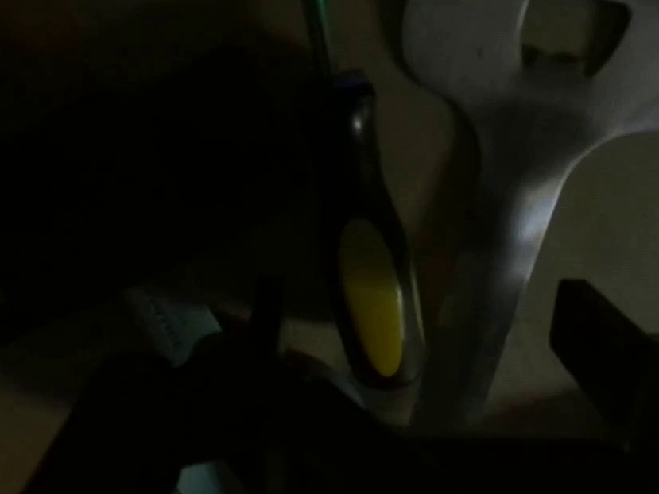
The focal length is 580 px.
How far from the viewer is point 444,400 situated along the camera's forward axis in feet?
0.684

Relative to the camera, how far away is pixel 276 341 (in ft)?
0.419

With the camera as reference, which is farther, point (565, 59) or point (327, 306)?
point (327, 306)

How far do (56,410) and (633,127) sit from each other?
0.229 m

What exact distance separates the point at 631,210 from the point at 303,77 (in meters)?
0.107

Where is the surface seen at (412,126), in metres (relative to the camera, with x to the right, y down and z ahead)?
(0.025, -0.036, 0.174)

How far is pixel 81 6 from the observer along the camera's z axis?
6.58 inches

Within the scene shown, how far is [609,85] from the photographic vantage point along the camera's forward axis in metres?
0.163

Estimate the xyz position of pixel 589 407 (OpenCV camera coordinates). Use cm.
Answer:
(9.2, 5.7, 21.0)

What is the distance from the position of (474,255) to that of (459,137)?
0.038 metres

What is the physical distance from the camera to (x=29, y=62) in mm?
175

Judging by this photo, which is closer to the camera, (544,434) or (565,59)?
(565,59)

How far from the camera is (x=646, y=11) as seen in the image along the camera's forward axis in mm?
154

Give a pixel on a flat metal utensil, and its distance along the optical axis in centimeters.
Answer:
(533, 137), 17.1 centimeters

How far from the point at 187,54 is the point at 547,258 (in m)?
0.128

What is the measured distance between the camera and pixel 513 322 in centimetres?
19.8

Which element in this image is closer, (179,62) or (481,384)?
(179,62)

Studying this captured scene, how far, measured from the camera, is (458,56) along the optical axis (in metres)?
0.163
